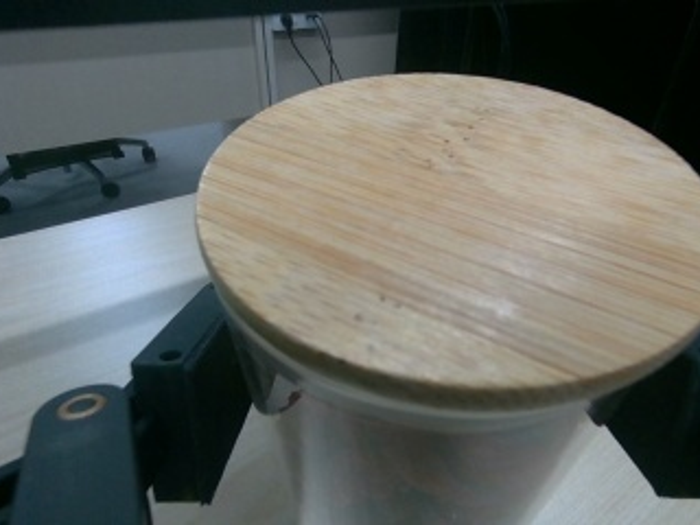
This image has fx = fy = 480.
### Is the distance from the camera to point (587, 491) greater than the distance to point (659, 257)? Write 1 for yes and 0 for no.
1

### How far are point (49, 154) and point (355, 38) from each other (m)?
1.181

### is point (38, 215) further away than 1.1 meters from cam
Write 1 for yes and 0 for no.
1

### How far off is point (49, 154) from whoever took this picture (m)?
1.771

